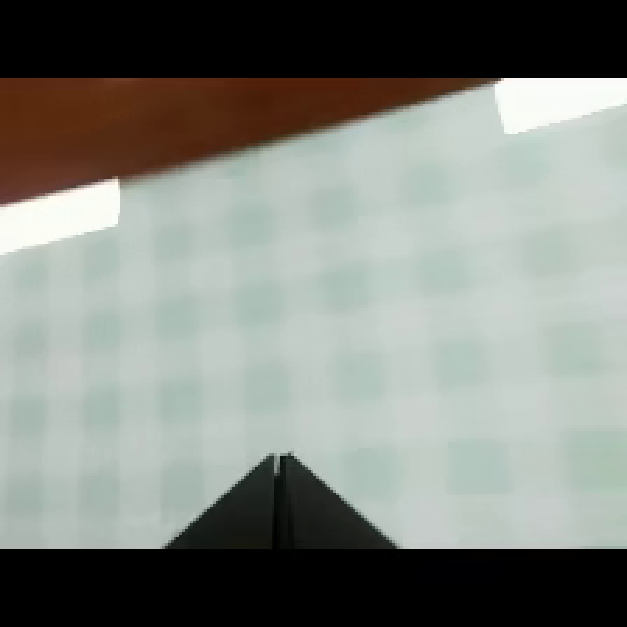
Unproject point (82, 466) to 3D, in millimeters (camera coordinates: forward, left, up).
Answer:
(581, 172, -107)

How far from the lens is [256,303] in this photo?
1.862 feet

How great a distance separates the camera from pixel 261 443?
53.3 cm

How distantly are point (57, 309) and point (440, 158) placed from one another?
387 millimetres

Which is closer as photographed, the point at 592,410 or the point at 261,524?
the point at 261,524

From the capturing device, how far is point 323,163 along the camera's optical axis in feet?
1.919

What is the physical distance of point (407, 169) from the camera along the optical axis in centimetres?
55.8

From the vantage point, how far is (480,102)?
551 millimetres

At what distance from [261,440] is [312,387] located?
0.200 ft

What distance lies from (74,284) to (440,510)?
1.325 ft

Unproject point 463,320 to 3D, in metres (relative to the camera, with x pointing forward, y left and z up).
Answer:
(0.507, -0.151, 0.022)

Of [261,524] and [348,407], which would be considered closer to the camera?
[261,524]

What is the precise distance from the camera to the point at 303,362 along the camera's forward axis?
53.9 cm

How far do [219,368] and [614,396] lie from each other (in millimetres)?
308

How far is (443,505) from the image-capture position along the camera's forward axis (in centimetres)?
47.4

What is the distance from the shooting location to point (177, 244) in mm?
611

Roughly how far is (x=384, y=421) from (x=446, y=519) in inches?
3.37

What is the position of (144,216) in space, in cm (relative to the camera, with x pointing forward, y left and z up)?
(63.3, 12.6, 13.0)

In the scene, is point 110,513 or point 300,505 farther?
point 110,513

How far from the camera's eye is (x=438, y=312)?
0.515 metres

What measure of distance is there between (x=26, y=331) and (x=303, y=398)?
0.972 ft
